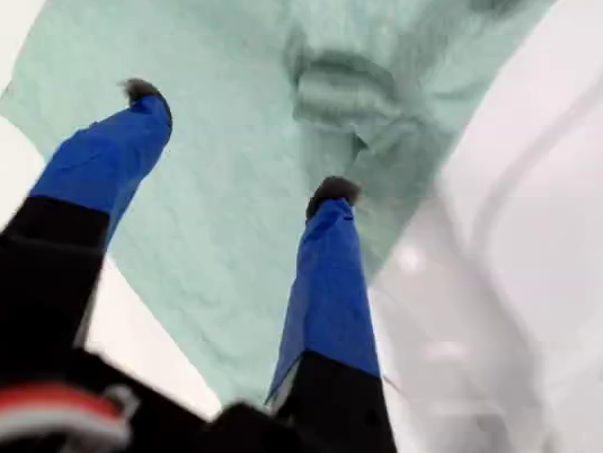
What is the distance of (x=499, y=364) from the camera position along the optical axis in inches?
10.65

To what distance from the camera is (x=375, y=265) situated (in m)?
0.281

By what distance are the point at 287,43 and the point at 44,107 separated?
0.555 feet

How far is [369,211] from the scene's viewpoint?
26.8 cm

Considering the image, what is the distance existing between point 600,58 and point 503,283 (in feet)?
0.341

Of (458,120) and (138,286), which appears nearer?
(458,120)

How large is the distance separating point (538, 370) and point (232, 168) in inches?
7.26

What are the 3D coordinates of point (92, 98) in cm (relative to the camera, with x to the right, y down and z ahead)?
(-11.9, -7.3, 32.0)

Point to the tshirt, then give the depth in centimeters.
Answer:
[405,32], 23.5 centimeters

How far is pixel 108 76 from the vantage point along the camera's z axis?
0.310 m

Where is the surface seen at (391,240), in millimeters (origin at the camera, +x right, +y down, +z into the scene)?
(45, 7, 272)

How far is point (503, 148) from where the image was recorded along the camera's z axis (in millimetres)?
242

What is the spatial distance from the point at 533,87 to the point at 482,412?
0.162 m

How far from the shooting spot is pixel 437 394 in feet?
0.950

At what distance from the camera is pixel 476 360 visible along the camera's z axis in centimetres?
27.5

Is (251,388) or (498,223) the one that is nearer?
(498,223)

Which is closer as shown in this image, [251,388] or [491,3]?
[491,3]

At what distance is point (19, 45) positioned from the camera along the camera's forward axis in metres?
0.335
